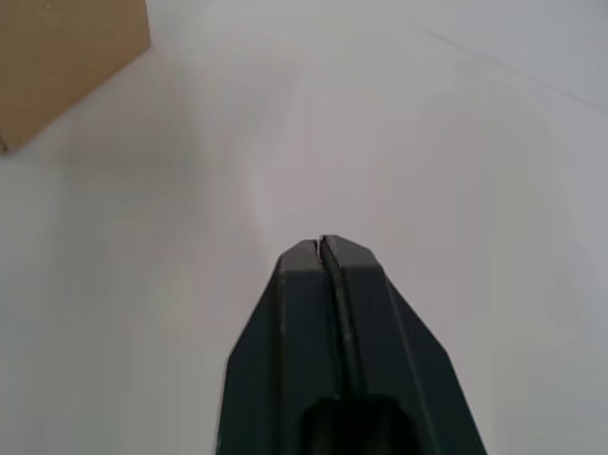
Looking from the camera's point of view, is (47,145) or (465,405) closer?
(465,405)

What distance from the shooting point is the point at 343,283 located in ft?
0.229

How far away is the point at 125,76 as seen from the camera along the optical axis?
220 millimetres

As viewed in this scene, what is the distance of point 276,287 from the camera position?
71mm

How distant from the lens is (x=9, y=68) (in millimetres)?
160

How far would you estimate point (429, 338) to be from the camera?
0.066m

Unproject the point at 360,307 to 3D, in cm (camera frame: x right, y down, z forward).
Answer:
(0.8, 1.1, 6.6)

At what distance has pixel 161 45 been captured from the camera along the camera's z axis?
0.235 metres

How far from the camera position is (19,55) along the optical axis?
16.1cm

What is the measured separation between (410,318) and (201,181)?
0.134m

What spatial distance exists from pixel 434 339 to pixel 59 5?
175mm

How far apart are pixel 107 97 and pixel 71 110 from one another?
0.017 meters

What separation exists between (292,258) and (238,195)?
0.353 feet

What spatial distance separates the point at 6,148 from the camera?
0.576ft

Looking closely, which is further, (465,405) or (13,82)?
(13,82)

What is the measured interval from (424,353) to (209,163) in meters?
0.146

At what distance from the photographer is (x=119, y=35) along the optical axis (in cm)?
19.8

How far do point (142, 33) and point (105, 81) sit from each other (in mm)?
29

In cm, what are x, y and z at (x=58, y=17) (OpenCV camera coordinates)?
(-9.1, -7.8, 16.7)

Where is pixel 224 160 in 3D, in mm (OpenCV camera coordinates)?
(-34, -28, 194)
